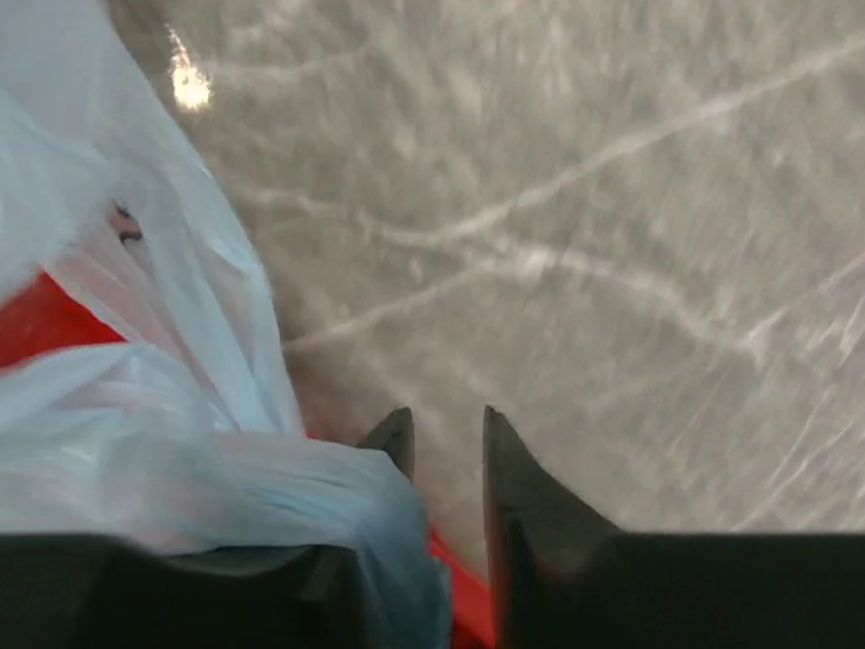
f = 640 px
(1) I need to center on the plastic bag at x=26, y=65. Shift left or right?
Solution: left
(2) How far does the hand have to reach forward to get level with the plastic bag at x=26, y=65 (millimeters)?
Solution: 120 mm
